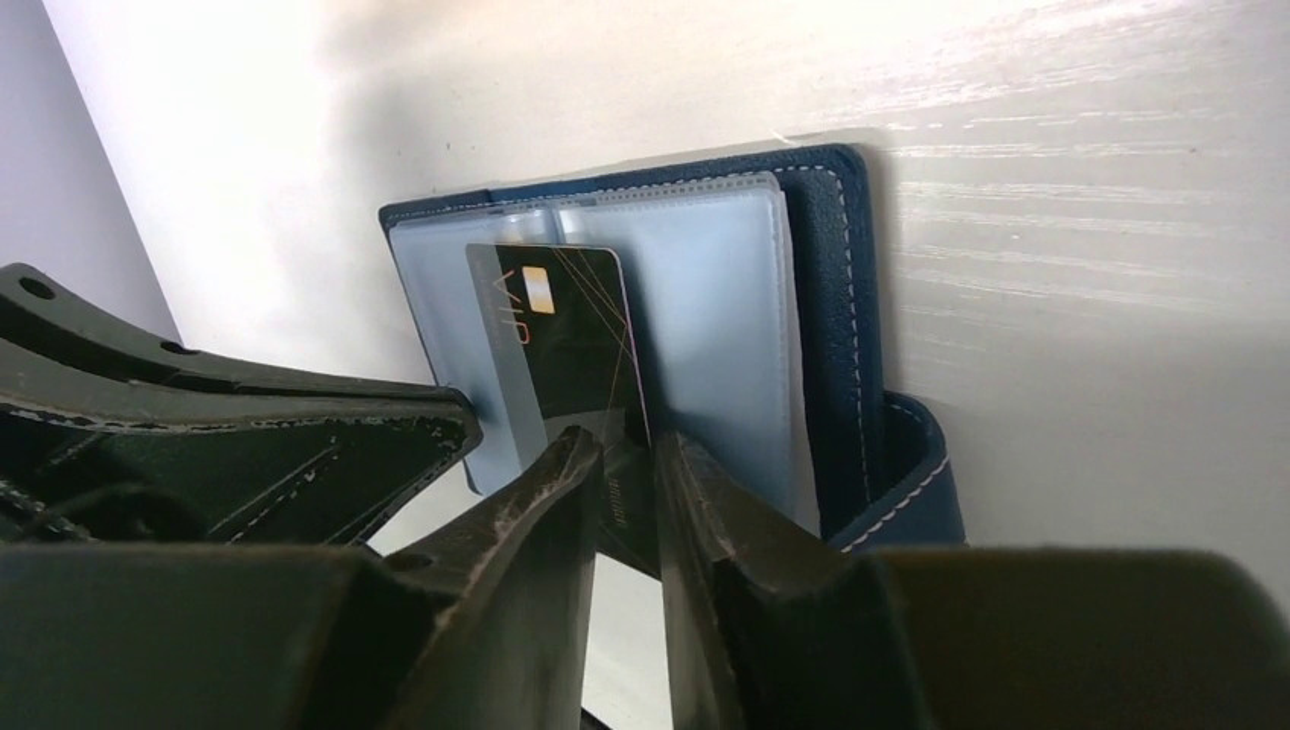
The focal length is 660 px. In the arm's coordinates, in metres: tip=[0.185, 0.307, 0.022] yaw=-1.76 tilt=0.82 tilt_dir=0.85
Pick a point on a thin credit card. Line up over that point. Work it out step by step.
Thin credit card: at (548, 288)
Going straight down, the gripper lands at: (634, 439)
Gap right in the image ≈ -0.026 m
Gap up in the image ≈ 0.030 m
Image right, in the arm's axes = (cos(yaw), sin(yaw)) = (cos(-1.76), sin(-1.76)) = (-0.188, -0.982)
Image up, in the arm's axes = (-sin(yaw), cos(yaw)) = (0.982, -0.188)
Move = gap right × image right + gap up × image up = -0.026 × (-0.188, -0.982) + 0.030 × (0.982, -0.188) = (0.034, 0.020) m
New position = tip + move = (0.185, 0.307) + (0.034, 0.020) = (0.219, 0.327) m
Distance to move = √(0.034² + 0.020²) = 0.039 m
Lined up already (within 0.02 m)? 0.039 ≥ 0.02, so no
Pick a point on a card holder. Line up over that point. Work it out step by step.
Card holder: at (880, 455)
Going straight down, the gripper lands at: (634, 439)
Gap right in the image ≈ 0.053 m
Gap up in the image ≈ 0.019 m (measured in the arm's xy plane; from this camera angle, the point appears below the landing spot)
Image right, in the arm's axes = (cos(yaw), sin(yaw)) = (cos(-1.76), sin(-1.76)) = (-0.188, -0.982)
Image up, in the arm's axes = (-sin(yaw), cos(yaw)) = (0.982, -0.188)
Move = gap right × image right + gap up × image up = 0.053 × (-0.188, -0.982) + 0.019 × (0.982, -0.188) = (0.009, -0.056) m
New position = tip + move = (0.185, 0.307) + (0.009, -0.056) = (0.194, 0.251) m
Distance to move = √(0.009² + (-0.056)²) = 0.057 m
Lined up already (within 0.02 m)? 0.057 ≥ 0.02, so no
